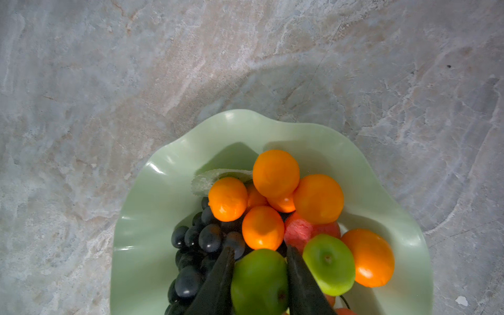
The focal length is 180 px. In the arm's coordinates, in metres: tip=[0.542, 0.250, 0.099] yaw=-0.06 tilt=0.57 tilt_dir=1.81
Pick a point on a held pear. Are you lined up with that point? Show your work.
Held pear: pixel (259, 281)
Spot straight below the gripper: (257, 256)
Error right in the picture ≈ 0.004 m
Error up in the picture ≈ -0.004 m
Picture right, in the arm's axes = (cos(yaw), sin(yaw)) = (cos(-0.06), sin(-0.06)) = (0.998, -0.060)
Picture up, in the arm's axes = (-sin(yaw), cos(yaw)) = (0.060, 0.998)
Move = error right × picture right + error up × picture up = 0.004 × (0.998, -0.060) + (-0.004) × (0.060, 0.998) = (0.004, -0.004) m
New position = tip + move = (0.542, 0.250) + (0.004, -0.004) = (0.546, 0.246) m
Distance to move = √(0.004² + (-0.004)²) = 0.006 m
Lined up (within 0.02 m)? 0.006 < 0.02, so yes
